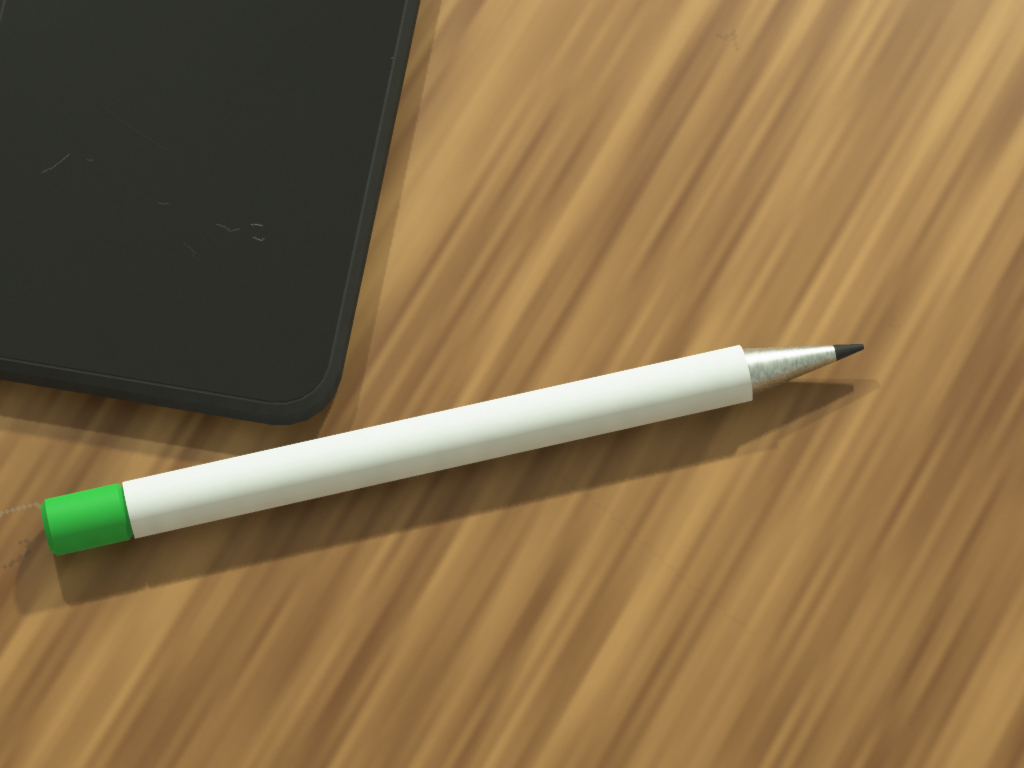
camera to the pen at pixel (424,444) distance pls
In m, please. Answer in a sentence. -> The scene depth at the pen at pixel (424,444) is 0.591 m.
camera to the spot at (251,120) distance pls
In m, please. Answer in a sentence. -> The scene depth at the spot at (251,120) is 0.615 m.
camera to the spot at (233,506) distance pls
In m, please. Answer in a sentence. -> The scene depth at the spot at (233,506) is 0.590 m.
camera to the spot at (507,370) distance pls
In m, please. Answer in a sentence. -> The scene depth at the spot at (507,370) is 0.607 m.
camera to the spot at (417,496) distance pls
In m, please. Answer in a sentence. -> The scene depth at the spot at (417,496) is 0.598 m.
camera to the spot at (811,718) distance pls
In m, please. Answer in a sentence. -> The scene depth at the spot at (811,718) is 0.584 m.
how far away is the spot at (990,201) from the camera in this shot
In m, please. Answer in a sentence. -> The scene depth at the spot at (990,201) is 0.618 m.
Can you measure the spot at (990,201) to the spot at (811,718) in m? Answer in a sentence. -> The distance from the spot at (990,201) to the spot at (811,718) is 0.103 m.
